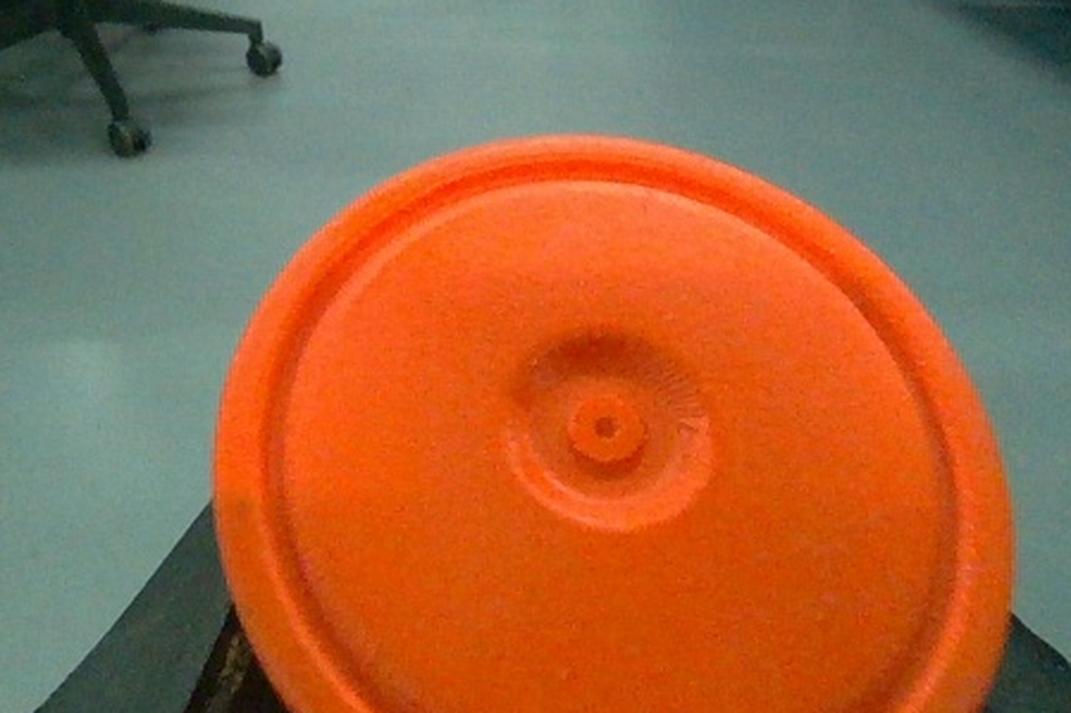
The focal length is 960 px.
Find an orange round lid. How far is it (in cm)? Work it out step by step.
Position in the image: (611, 492)
Edge pixels: (215, 467), (1000, 467)
Size in pixels = 1000 - 215 = 785 px
Physical size: about 5.3 cm
Depth = focal length * physical size / size in pixels = 960 * 5.3 / 785 = 6.5 cm
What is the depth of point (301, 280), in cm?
6.6
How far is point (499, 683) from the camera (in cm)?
6.1
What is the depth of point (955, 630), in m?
0.06
